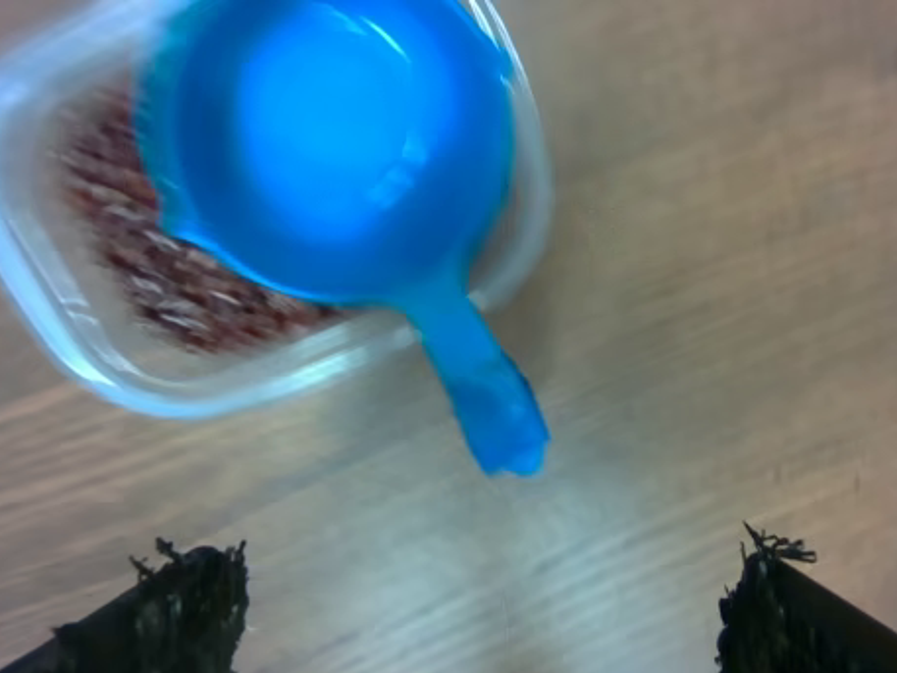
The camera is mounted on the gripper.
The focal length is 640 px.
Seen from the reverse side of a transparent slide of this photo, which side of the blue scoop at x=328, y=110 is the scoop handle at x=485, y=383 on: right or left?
Left
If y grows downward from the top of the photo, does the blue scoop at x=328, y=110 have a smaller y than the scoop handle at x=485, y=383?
Yes
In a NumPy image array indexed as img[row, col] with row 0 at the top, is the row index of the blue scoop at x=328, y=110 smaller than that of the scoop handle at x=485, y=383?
Yes
